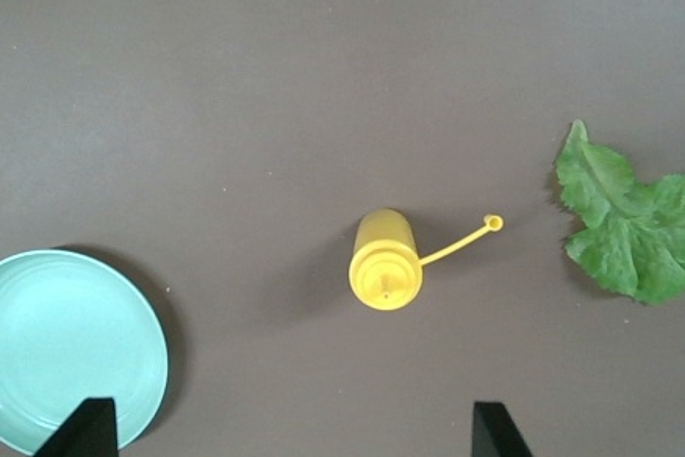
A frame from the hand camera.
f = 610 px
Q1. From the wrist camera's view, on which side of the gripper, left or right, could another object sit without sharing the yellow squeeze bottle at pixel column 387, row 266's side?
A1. Left

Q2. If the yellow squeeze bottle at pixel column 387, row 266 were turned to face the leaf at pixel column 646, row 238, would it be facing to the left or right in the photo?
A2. Right

